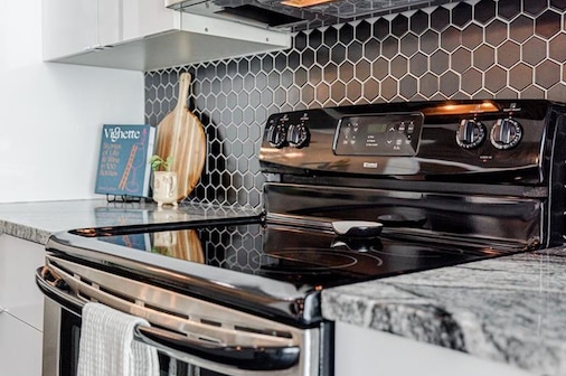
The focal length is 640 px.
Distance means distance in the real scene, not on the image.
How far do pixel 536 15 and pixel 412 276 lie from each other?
26.6 inches

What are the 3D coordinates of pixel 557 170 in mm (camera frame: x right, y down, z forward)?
(477, -30, 1119)

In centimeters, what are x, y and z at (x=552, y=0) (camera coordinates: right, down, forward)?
(51, -35, 121)

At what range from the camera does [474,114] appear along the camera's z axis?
119 cm

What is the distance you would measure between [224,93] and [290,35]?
341 millimetres

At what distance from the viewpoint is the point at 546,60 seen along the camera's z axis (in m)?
1.22

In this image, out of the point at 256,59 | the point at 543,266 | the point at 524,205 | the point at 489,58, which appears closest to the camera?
the point at 543,266

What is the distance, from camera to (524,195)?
3.64ft

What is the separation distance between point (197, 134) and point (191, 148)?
0.05 metres

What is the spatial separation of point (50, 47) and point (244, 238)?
48.8 inches

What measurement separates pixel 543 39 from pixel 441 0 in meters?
0.24

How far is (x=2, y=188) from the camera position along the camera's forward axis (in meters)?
2.11

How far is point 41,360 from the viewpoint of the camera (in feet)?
4.60

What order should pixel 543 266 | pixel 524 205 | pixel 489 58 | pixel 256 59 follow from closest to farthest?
pixel 543 266
pixel 524 205
pixel 489 58
pixel 256 59

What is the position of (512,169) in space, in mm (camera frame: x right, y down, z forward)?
(396, -32, 1108)

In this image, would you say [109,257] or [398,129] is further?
[398,129]

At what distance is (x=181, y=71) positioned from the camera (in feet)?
7.18

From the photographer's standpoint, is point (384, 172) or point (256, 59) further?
point (256, 59)

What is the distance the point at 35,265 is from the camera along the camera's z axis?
4.99 ft

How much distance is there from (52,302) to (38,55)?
1178 mm

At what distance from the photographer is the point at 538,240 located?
1095 mm

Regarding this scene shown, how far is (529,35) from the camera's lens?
1.24 meters
